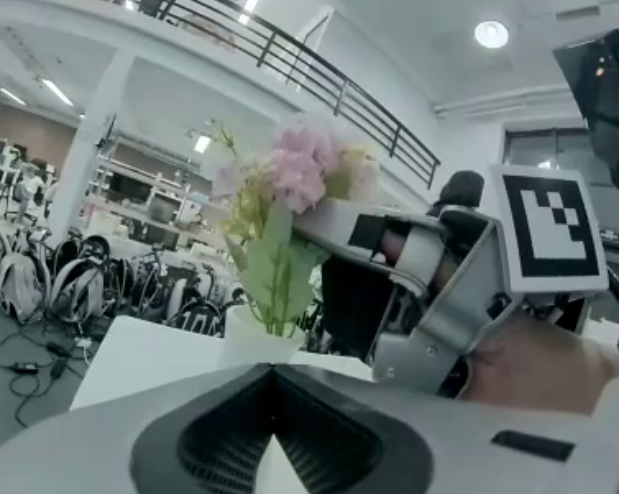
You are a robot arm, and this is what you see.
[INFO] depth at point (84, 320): 116 cm
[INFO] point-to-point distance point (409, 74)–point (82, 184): 542 cm
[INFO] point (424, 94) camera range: 442 cm
